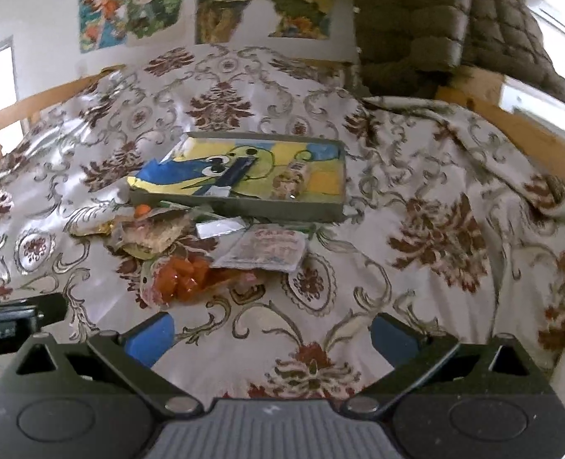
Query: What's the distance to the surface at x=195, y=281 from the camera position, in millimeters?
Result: Approximately 331 mm.
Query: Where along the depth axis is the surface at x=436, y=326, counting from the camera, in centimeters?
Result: I'd say 26.3 cm.
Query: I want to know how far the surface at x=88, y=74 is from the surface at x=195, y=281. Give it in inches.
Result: It's about 51.5 in.
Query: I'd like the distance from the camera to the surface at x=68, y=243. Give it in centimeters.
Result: Depth: 35.1 cm.
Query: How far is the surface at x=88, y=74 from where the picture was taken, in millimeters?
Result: Looks like 1060 mm.
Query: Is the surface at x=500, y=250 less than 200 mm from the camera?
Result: no
